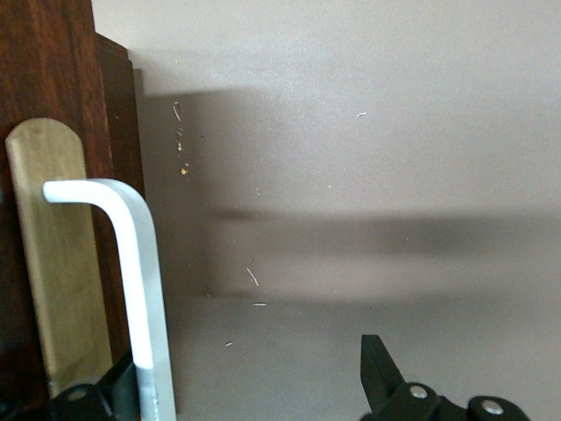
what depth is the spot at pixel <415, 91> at The spot at pixel <415, 91> sits 23.1 centimetres from the camera.
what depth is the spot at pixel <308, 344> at The spot at pixel <308, 344> sits 27.9 centimetres from the camera.
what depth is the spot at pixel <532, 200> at The spot at pixel <532, 200> sits 23.1 centimetres from the camera.
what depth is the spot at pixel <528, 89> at The spot at pixel <528, 89> sits 22.0 centimetres from the camera.
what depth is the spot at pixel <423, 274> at The spot at pixel <423, 274> sits 25.3 centimetres from the camera.
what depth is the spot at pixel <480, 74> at The spot at pixel <480, 74> sits 22.3 centimetres from the camera.
